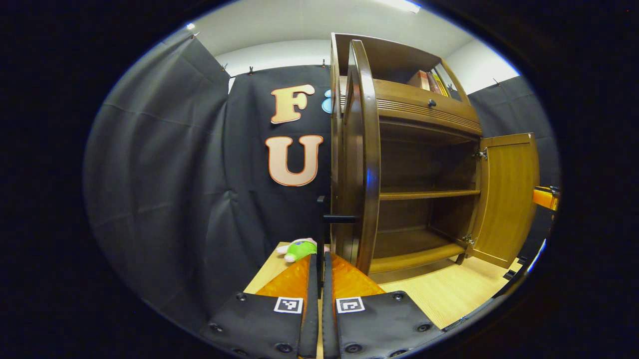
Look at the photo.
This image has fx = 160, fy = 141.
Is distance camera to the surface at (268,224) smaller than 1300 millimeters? yes
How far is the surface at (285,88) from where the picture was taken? 891 millimeters
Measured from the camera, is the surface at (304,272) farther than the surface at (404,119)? no
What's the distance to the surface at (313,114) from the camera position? 862 millimeters
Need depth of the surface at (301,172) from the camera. 862 millimeters
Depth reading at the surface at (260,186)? 901 millimeters
